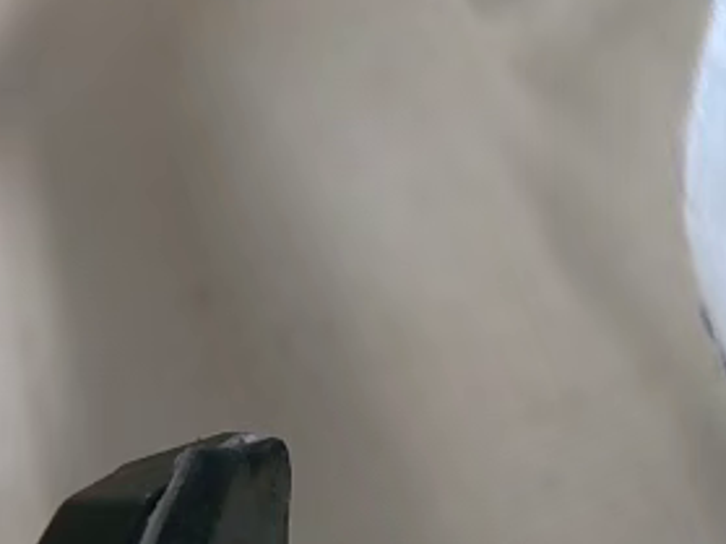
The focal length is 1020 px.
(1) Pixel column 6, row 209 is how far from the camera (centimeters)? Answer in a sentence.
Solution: The estimated depth of pixel column 6, row 209 from the camera is 26 cm.
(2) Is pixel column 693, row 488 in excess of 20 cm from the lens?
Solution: no
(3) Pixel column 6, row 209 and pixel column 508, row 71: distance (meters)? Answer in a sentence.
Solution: A string stretched from pixel column 6, row 209 to pixel column 508, row 71 would measure 0.14 m.
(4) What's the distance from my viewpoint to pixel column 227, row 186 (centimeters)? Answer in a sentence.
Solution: The camera sees pixel column 227, row 186 at a depth of 20 cm.
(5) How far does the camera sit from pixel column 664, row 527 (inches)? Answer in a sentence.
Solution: The z-distance from the camera to pixel column 664, row 527 is 5 in.
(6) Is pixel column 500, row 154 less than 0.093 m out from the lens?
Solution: no
